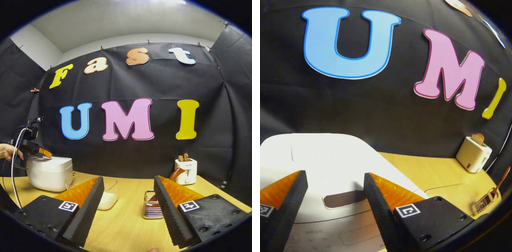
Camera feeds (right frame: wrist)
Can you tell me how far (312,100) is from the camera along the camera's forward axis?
15.86 inches

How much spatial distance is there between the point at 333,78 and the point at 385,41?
228mm

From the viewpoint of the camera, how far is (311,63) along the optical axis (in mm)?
324

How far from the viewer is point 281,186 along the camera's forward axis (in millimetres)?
80

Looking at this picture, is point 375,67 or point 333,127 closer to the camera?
point 375,67

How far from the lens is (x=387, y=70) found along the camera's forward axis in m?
0.400

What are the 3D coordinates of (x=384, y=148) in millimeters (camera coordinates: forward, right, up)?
(609, -4, -116)

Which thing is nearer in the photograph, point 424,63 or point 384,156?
point 424,63

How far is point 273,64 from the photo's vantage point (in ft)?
0.923

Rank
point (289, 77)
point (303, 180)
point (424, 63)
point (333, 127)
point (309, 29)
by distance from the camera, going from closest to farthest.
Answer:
point (303, 180) → point (309, 29) → point (289, 77) → point (424, 63) → point (333, 127)

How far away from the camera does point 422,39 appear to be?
36.1 centimetres

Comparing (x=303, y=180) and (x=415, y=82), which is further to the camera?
(x=415, y=82)

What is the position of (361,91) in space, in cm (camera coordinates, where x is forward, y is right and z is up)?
(42.4, -7.7, 13.2)

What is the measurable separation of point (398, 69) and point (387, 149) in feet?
1.292

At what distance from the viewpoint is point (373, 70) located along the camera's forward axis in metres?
0.389

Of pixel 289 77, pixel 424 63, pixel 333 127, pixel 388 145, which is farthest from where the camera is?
pixel 388 145

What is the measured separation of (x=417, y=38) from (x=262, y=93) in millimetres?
633

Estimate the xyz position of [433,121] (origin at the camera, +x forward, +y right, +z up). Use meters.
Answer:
(0.559, 0.216, 0.022)

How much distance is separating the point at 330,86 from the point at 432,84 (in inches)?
14.61

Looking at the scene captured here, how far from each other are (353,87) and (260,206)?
1.399 ft

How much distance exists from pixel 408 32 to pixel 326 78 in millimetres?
341

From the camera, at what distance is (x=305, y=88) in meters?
0.370

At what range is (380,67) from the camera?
390 millimetres
